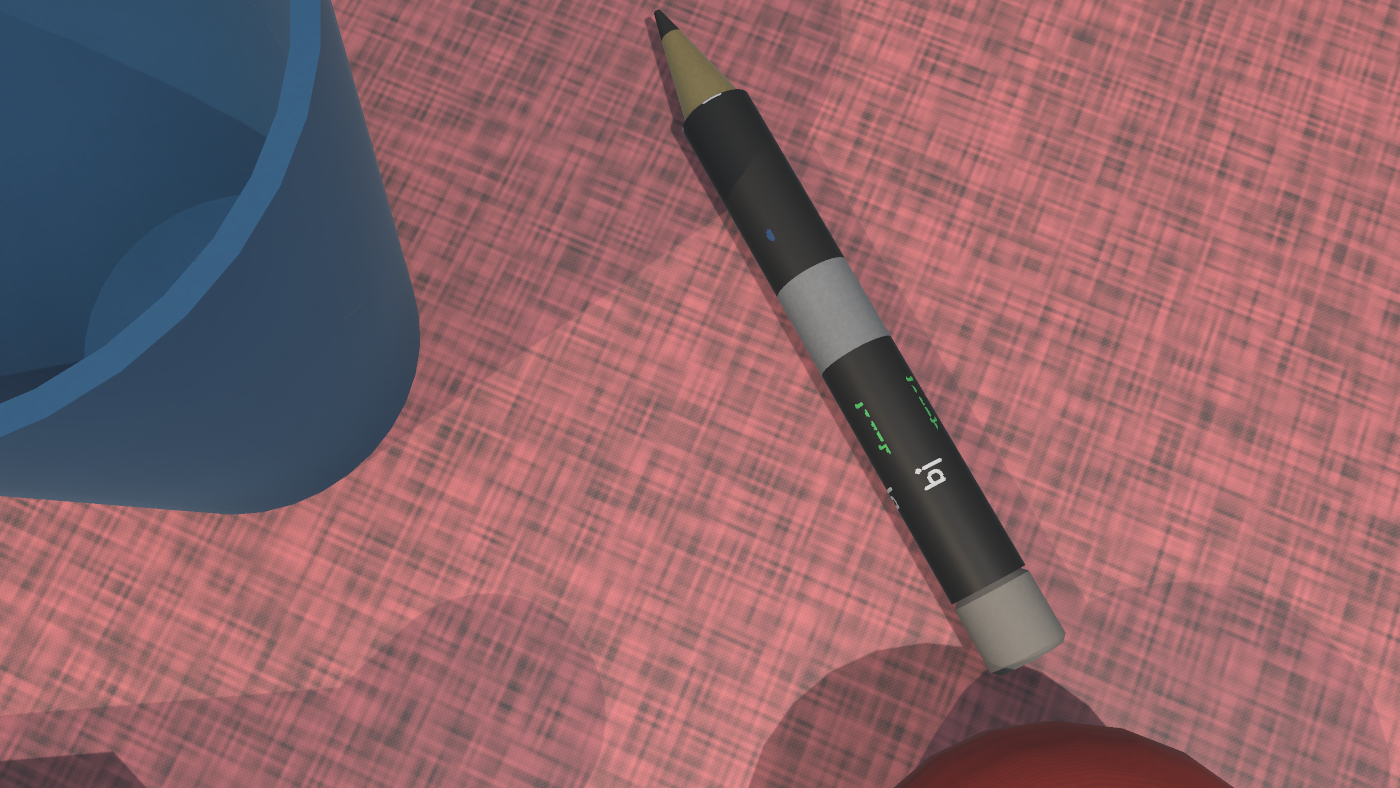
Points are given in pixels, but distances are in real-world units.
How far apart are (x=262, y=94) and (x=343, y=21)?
0.167 feet

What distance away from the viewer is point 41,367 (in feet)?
0.64

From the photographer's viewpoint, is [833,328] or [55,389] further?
[833,328]

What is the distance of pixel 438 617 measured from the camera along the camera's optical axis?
0.659 ft

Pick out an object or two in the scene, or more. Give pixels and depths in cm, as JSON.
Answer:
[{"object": "marker", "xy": [862, 366], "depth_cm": 19.8}]

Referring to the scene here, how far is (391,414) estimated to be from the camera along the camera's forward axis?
204mm

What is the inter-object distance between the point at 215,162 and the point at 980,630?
0.487ft

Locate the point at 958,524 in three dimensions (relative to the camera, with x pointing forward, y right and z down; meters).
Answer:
(0.191, 0.041, 0.020)

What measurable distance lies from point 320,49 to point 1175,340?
0.507 feet

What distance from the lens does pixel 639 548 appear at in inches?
8.01

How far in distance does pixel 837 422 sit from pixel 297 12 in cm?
11.8

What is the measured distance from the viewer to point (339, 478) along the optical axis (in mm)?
205

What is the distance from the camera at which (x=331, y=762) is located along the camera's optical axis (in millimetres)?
195

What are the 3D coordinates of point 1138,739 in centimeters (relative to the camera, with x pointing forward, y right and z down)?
(15.8, 5.7, 4.5)

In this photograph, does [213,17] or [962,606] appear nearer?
[213,17]

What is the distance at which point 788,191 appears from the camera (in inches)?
8.11

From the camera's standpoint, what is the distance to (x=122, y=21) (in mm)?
173

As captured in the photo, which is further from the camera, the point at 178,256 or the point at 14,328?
the point at 178,256
